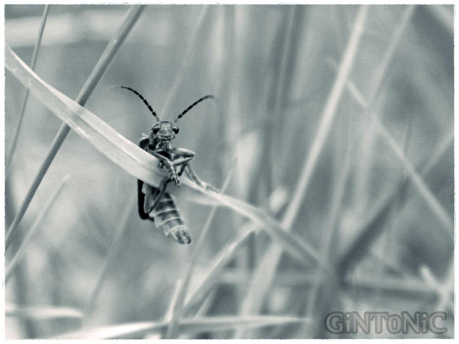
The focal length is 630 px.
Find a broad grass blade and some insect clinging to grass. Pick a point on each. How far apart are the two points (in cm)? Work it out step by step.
Broad grass blade: pixel (136, 155), depth ≈ 5.7 cm
Insect clinging to grass: pixel (170, 160), depth ≈ 6.0 cm
Offset in the image plane ≈ 0.3 cm
Depth offset = 6.0 − 5.7 = 0.3 cm
Distance = √(offset in the image plane² + depth offset²) = √(0.3² + 0.3²) = 0.4 cm
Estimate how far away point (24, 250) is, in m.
0.065
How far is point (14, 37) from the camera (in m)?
0.065
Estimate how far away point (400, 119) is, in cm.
6.7
